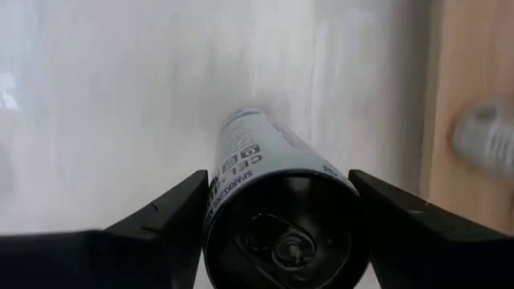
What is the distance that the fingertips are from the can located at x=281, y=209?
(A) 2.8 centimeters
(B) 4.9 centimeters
A
